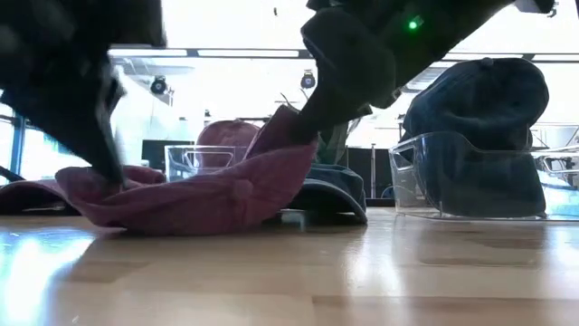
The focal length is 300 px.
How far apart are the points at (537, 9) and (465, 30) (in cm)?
5.0
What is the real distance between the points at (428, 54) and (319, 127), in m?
0.102
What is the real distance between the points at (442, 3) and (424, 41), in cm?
2.6
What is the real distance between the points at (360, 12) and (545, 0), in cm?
12.1
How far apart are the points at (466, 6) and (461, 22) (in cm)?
1.0
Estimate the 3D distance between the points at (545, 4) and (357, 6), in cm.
12.5
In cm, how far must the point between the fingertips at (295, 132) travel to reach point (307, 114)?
3.0
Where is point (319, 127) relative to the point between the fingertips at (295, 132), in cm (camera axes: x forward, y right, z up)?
-2.8, 2.2, 0.2
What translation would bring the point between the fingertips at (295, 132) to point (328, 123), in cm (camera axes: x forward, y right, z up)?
-3.5, 2.9, 0.4
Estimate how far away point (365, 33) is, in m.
0.230
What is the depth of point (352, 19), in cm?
23.0
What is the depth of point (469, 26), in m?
0.209
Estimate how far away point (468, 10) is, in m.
0.200
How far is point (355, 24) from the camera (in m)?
0.226
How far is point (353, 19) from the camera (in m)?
0.229
